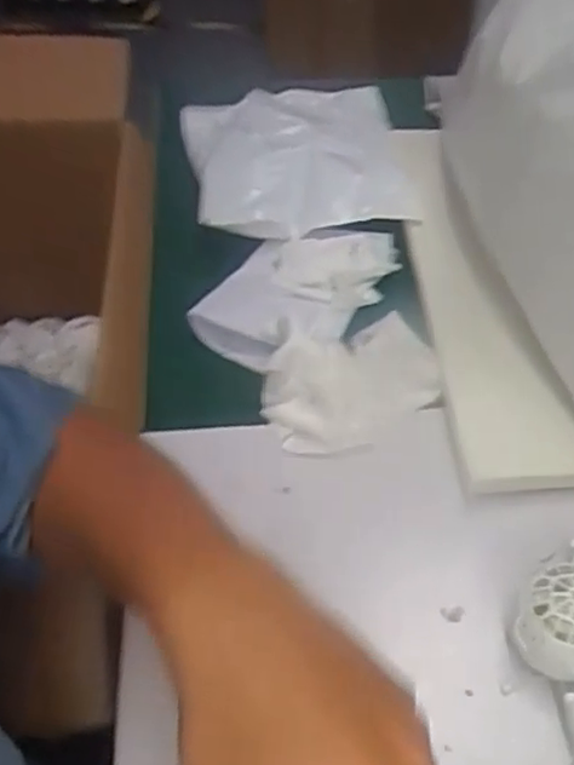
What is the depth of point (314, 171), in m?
0.707
